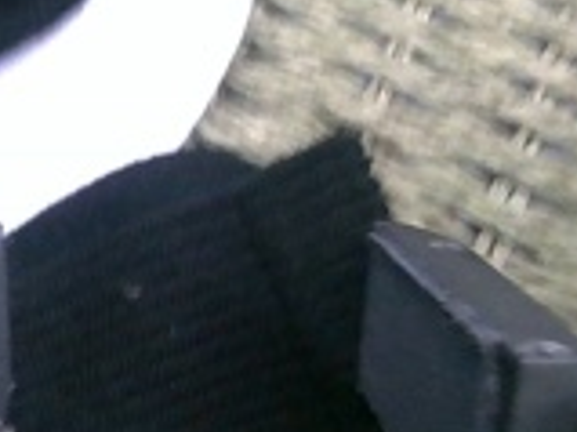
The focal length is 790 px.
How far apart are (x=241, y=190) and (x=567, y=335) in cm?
5.2

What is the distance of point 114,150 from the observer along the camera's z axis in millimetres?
128

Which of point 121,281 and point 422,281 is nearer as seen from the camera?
point 422,281

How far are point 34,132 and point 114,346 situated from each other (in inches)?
1.56

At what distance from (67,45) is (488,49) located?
78mm

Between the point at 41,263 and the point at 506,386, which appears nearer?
the point at 506,386

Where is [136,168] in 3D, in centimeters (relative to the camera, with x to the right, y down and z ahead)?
(-2.4, -0.7, 12.3)

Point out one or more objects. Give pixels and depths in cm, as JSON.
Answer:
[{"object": "woven basket floor", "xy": [520, 99], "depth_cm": 15.6}, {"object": "black ribbed fabric", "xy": [157, 412], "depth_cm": 10.7}]

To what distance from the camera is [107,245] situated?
111mm

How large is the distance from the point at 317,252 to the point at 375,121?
0.162 ft

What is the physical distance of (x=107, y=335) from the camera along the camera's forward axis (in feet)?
0.357

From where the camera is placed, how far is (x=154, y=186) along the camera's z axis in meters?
0.119

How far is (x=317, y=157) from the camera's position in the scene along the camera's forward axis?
4.42 inches

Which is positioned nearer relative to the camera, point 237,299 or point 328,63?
point 237,299

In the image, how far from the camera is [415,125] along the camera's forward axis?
15.0 cm

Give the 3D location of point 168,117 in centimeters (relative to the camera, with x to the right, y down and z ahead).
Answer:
(-2.0, -1.7, 13.3)

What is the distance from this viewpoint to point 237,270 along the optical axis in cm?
11.5

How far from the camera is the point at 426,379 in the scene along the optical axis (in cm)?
8.4
